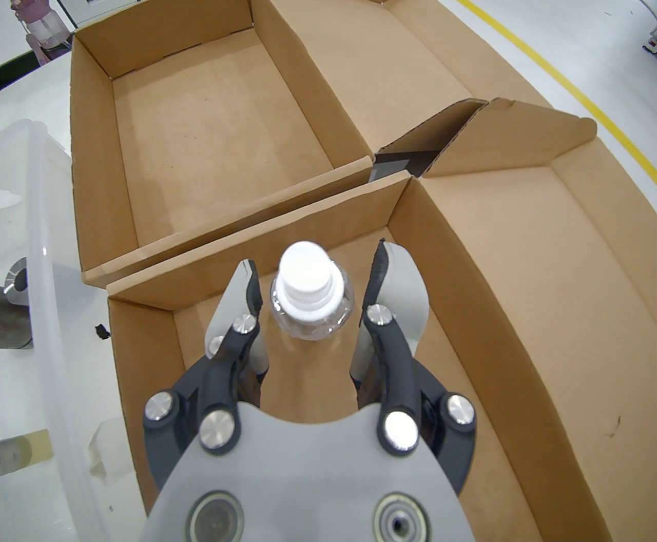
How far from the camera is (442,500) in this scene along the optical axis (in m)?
0.046

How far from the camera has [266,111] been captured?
267 millimetres

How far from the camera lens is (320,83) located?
202 mm

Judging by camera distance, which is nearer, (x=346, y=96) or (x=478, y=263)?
(x=478, y=263)

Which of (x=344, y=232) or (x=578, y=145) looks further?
(x=578, y=145)

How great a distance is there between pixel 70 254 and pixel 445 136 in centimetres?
25.7

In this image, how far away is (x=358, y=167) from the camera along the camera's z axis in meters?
0.164

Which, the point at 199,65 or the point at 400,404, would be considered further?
the point at 199,65

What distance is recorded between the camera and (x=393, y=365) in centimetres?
7.2

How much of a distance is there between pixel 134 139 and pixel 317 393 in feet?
1.069

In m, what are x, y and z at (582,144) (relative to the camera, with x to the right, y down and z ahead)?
(0.277, -0.124, 0.233)

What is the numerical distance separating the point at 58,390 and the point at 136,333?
5.5cm

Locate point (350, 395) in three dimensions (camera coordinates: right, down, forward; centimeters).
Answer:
(2.2, 10.1, 18.4)

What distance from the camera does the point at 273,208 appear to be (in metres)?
0.162

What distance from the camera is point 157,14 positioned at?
0.260m

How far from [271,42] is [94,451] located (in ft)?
1.433

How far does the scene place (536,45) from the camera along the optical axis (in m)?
1.236
